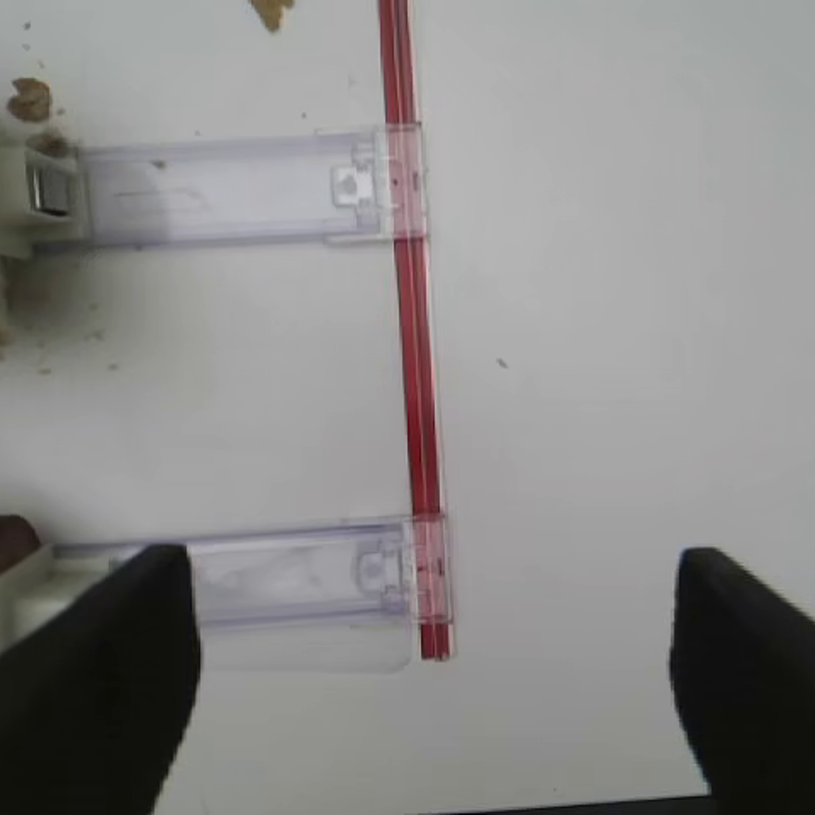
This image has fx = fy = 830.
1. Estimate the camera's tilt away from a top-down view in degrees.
4 deg
